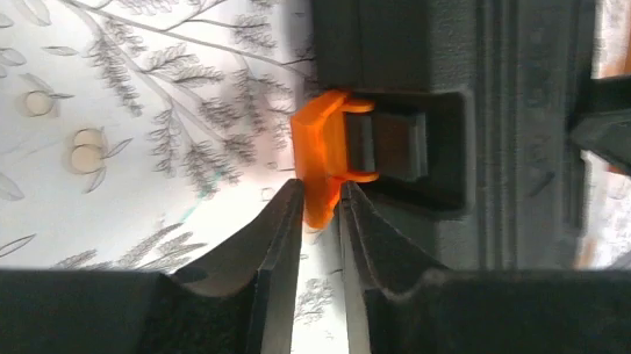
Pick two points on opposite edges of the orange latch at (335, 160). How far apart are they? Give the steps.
True size ≈ 4.0 cm
Edges: (330, 91), (338, 202)
Apparent size = √((338 − 330)² + (202 − 91)²) = 111 px
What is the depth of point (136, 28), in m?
0.136
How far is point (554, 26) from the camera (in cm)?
18.2
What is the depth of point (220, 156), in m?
0.163
